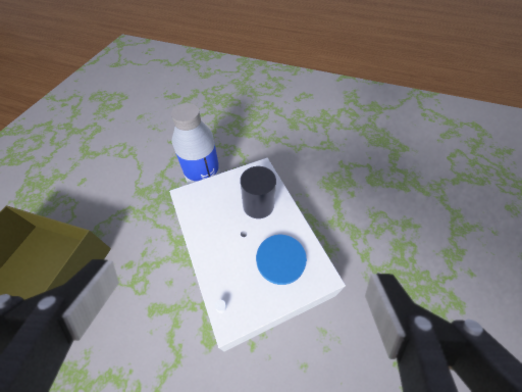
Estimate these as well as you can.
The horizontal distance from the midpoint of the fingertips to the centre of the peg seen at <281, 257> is 7.6 centimetres.
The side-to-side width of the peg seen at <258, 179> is 3.8 centimetres.
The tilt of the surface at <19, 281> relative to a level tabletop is 0 deg.
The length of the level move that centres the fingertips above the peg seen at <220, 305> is 3.7 centimetres.
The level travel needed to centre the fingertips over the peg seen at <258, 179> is 13.9 centimetres.
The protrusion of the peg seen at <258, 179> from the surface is 5.0 centimetres.
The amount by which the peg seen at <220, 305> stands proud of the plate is 1.1 centimetres.
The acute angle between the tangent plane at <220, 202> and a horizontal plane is 0 deg.
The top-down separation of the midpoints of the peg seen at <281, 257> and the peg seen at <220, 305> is 7.6 centimetres.
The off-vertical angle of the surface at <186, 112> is 90 deg.
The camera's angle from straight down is 34 deg.
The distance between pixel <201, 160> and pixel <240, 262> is 13.1 centimetres.
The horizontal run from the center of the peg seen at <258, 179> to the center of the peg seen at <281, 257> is 7.3 centimetres.
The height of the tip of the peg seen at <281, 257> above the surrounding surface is 0.7 centimetres.
